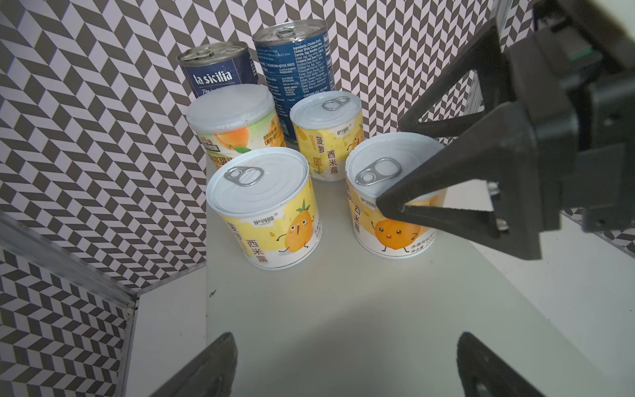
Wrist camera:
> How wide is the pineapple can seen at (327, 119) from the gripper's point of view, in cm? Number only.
7
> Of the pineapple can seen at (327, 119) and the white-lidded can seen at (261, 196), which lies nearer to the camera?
white-lidded can
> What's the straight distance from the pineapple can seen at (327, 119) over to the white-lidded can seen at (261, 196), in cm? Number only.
11
